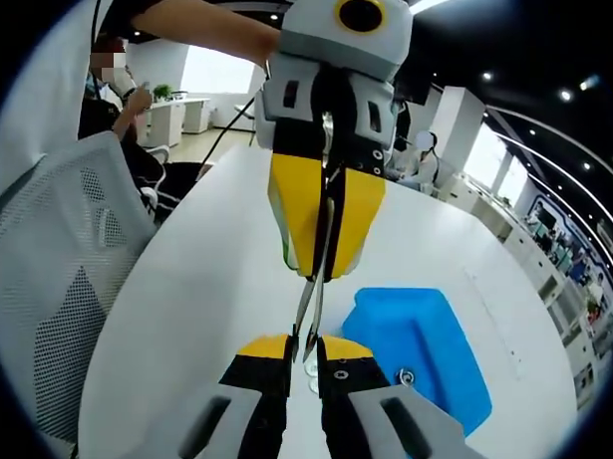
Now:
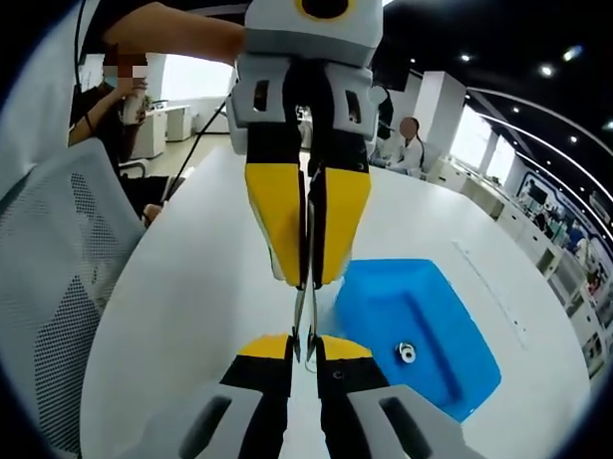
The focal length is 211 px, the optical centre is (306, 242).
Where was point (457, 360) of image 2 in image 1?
[452, 389]
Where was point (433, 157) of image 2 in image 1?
[446, 173]
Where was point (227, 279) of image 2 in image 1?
[237, 291]
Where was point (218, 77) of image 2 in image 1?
[240, 74]
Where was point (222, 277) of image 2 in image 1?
[232, 288]
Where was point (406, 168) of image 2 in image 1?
[419, 183]
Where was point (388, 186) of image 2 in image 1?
[400, 202]
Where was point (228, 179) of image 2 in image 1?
[243, 183]
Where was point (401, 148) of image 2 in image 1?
[416, 162]
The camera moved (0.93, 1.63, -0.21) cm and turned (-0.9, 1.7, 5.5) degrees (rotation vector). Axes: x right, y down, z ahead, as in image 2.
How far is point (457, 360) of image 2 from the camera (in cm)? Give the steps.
Match in image 1: (452, 389)
Lens distortion: too large to triangulate
Depth by eye ≈ 15.2 cm
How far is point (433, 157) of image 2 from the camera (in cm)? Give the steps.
Match in image 1: (446, 173)
Lens distortion: too large to triangulate
Depth by eye ≈ 201.2 cm
